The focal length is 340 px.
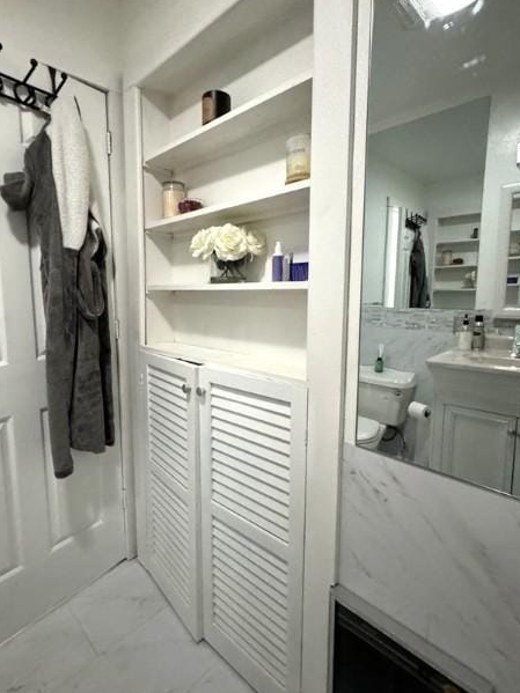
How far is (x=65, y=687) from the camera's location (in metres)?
1.17

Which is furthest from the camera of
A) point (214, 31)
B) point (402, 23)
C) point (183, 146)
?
point (183, 146)

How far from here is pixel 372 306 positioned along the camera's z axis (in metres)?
0.81

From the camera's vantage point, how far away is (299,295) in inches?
45.9

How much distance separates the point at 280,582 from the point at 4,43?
6.43ft

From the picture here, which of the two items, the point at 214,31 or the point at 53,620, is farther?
the point at 53,620

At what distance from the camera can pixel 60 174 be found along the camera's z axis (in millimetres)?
1109

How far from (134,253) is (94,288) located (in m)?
0.26

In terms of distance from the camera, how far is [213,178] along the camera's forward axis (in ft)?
4.35

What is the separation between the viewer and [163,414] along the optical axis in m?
1.34

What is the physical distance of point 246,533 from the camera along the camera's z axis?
1.11 m

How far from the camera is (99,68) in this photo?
128 cm

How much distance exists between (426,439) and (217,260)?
0.82 metres

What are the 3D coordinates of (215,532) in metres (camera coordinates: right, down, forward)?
(-0.16, 0.64, 1.21)

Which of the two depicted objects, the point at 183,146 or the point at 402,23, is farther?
the point at 183,146

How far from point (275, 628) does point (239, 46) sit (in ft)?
6.21

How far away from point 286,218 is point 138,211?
0.65 meters

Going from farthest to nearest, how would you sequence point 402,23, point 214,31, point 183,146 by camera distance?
point 183,146, point 214,31, point 402,23

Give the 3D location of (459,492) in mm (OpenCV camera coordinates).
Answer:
(396, 290, 734)

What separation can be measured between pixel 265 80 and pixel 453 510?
1.32m

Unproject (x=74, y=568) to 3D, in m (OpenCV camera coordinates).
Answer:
(-0.81, 0.95, 1.48)

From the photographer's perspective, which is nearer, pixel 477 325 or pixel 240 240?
pixel 477 325

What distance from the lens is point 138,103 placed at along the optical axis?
4.24 feet
